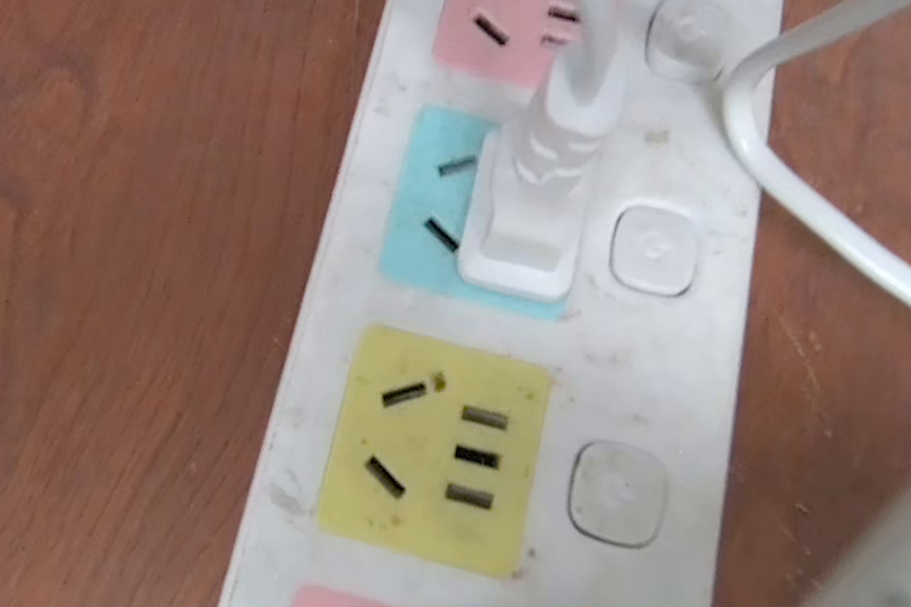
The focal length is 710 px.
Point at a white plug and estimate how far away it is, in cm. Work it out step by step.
Pixel: (527, 208)
Endpoints: (482, 150), (589, 182)
Apparent size = sqrt((589 - 482)**2 + (182 - 150)**2) = 112 px
Real size ~ 1.9 cm
Distance from the camera = focal length * real size / apparent size = 710 * 1.9 / 112 = 12.0 cm
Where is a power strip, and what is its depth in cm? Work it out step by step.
Pixel: (492, 467)
Endpoints: (291, 343), (726, 464)
Apparent size = sqrt((726 - 291)**2 + (464 - 343)**2) = 452 px
Real size ~ 7.7 cm
Distance from the camera = focal length * real size / apparent size = 710 * 7.7 / 452 = 12.1 cm
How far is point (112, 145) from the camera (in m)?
0.163
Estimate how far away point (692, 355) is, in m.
0.125
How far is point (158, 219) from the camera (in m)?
0.159
